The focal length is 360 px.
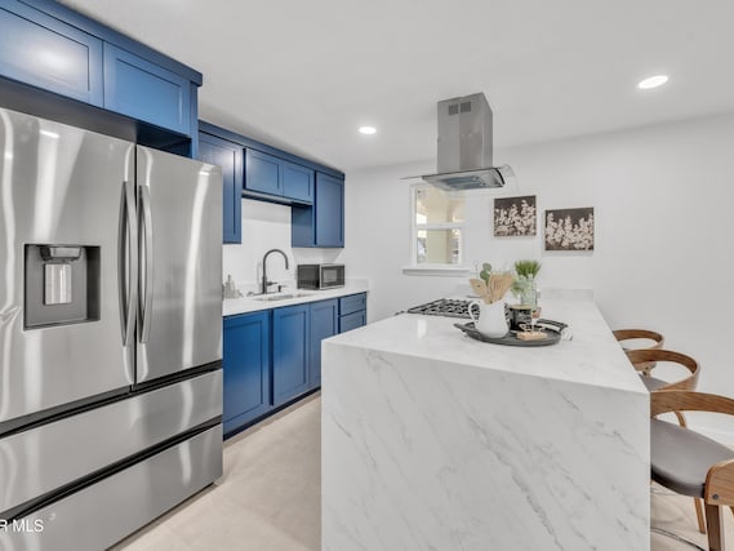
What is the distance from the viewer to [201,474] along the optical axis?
1951 millimetres

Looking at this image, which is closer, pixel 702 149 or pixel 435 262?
pixel 702 149

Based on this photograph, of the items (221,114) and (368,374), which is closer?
(368,374)

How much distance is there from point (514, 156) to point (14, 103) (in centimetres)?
353

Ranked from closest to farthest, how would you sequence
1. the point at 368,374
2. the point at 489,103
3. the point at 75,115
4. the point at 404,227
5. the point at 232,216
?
the point at 368,374, the point at 75,115, the point at 489,103, the point at 232,216, the point at 404,227

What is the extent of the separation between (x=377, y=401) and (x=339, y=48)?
1733 millimetres

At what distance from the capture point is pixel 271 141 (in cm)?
329

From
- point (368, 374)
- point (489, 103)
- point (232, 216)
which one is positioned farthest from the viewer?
point (232, 216)

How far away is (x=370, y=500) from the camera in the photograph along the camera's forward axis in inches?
53.8

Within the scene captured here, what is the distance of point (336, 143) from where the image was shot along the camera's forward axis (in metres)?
3.35

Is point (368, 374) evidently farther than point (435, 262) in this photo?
No

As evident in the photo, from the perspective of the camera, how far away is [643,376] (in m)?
2.04

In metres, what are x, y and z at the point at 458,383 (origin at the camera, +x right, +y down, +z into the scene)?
(0.31, 0.36, 1.20)

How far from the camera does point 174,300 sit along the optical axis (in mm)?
1787

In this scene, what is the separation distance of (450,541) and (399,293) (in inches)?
117

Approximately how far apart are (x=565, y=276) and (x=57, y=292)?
11.5 feet

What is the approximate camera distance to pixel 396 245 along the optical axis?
4094mm

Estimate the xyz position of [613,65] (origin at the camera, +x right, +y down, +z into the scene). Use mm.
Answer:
(1365, -1165, 1996)

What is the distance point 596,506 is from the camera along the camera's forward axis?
1.01 metres

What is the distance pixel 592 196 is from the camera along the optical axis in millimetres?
3119

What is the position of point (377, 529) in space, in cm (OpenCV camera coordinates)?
(4, 96, 136)

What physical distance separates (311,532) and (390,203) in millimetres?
3199

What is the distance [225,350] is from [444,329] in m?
1.54
